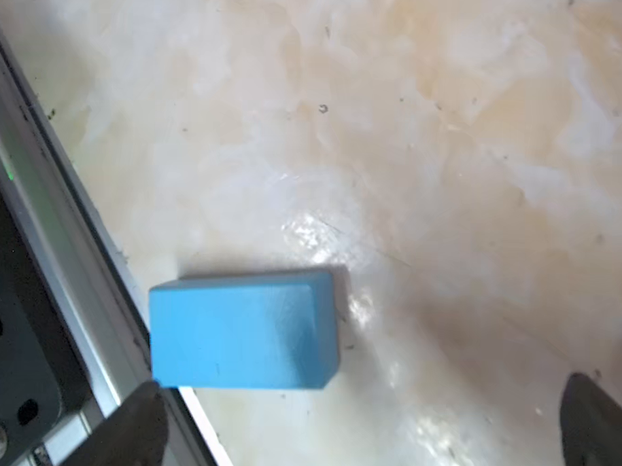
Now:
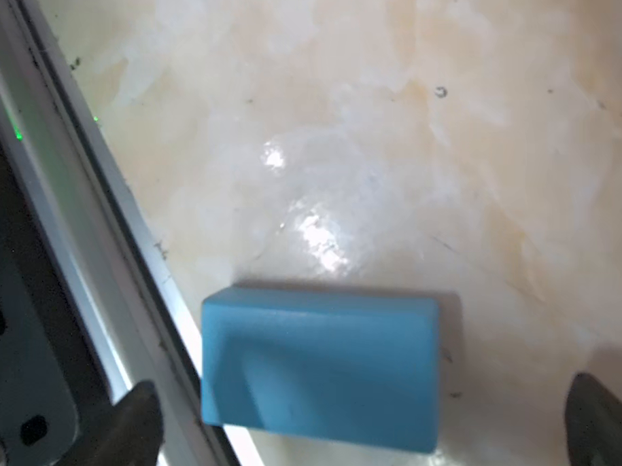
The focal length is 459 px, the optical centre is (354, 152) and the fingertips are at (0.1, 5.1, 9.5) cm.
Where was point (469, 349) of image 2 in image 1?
[357, 309]
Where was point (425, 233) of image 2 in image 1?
[318, 220]
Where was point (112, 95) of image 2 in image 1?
[80, 136]
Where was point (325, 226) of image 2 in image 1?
[244, 223]
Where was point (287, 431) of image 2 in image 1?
[219, 386]
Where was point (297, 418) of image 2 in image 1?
[225, 374]
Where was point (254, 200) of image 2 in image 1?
[191, 208]
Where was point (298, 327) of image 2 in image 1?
[220, 301]
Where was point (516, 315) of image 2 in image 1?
[390, 277]
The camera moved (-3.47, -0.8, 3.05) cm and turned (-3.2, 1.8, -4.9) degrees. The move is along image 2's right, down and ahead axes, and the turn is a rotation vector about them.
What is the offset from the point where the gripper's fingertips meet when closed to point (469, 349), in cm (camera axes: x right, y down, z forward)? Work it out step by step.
In image 1: (357, 309)
Lens distortion: small
Corrected for the turn = (357, 309) rotated by (3.2, -1.8, 4.9) degrees = (331, 280)
Disparity in x = 331 - 469 = -138 px
Pixels from centre = 331 - 354 = -23 px
Depth = (focal length * move right - pixels from centre * move ahead) / disparity = (459 * (-3.47) - (-23) * 3.05) / (-138) = (-1592.73 - (-70.15)) / (-138) = -1522.58 / (-138) = 11.0 cm
Right of the camera ~ 2.8 cm
Down from the camera ~ 4.4 cm
From the fingertips = (right, down, depth) - fingertips = (2.8, 4.4, 11.0) - (0.1, 5.1, 9.5) = (2.7, -0.7, 1.5) cm
If I closed now, would that point be between the fingertips? no
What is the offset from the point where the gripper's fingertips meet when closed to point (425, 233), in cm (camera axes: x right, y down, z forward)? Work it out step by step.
In image 1: (318, 220)
Lens distortion: small
Corrected for the turn = (318, 220) rotated by (3.2, -1.8, 4.9) degrees = (299, 190)
Disparity in x = 299 - 425 = -126 px
Pixels from centre = 299 - 354 = -55 px
Depth = (focal length * move right - pixels from centre * move ahead) / disparity = (459 * (-3.47) - (-55) * 3.05) / (-126) = (-1592.73 - (-167.75)) / (-126) = -1424.98 / (-126) = 11.3 cm
Right of the camera = (x - centre x) * depth / focal length = (425 - 354) * 11.3 / 459 = 1.7 cm
Down from the camera = (y - centre y) * depth / focal length = (233 - 152) * 11.3 / 459 = 2.0 cm
From the fingertips = (right, down, depth) - fingertips = (1.7, 2.0, 11.3) - (0.1, 5.1, 9.5) = (1.6, -3.1, 1.8) cm
If I closed now, would that point be between the fingertips? no
